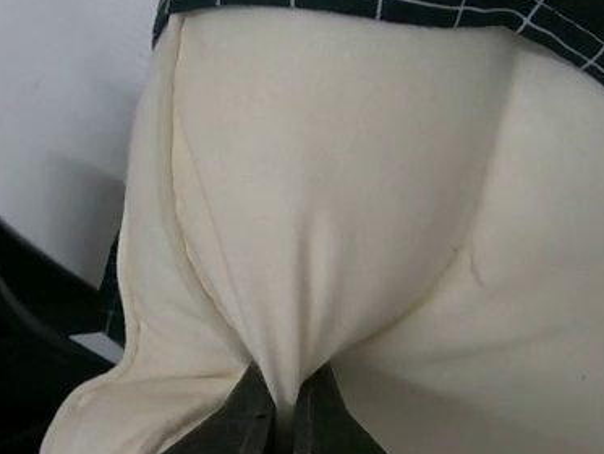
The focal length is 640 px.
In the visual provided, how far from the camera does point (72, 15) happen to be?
346 mm

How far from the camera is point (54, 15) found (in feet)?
1.144

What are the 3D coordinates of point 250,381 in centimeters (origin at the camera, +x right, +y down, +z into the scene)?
(-1.0, 2.9, 11.9)

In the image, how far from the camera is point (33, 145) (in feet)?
1.169

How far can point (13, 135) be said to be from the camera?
0.359m

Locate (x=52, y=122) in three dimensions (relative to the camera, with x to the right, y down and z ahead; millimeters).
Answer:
(-133, -55, 352)

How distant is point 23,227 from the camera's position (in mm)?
361

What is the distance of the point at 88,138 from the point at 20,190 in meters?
0.051

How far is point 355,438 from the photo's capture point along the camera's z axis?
9.1 centimetres

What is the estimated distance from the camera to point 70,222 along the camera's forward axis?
0.352 metres

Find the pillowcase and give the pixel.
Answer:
(596,0)

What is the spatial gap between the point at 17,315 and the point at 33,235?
162mm

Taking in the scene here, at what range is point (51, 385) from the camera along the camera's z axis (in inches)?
8.78

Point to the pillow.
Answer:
[319,193]
